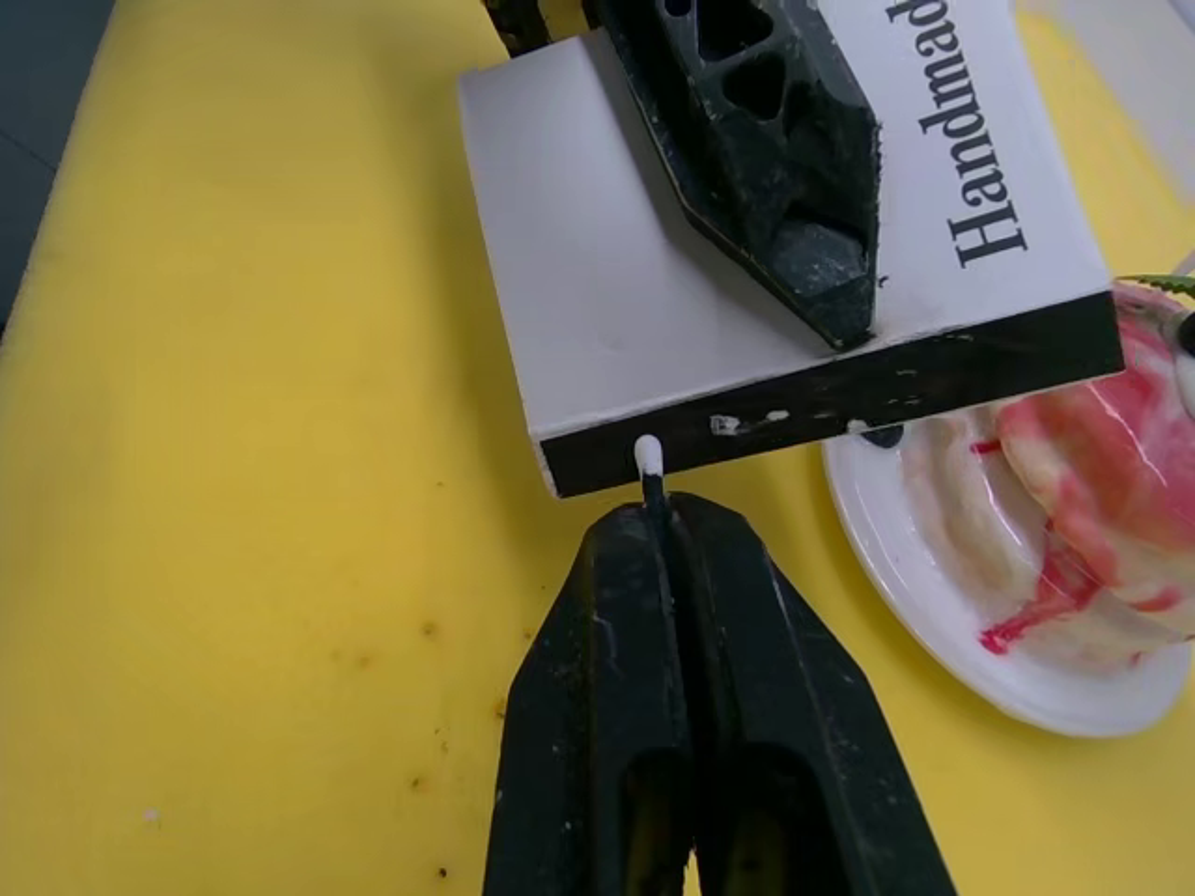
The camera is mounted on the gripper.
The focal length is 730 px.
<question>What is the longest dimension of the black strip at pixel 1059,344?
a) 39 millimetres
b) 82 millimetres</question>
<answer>b</answer>
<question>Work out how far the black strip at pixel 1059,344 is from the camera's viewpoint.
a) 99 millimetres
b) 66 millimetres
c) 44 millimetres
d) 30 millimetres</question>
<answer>a</answer>
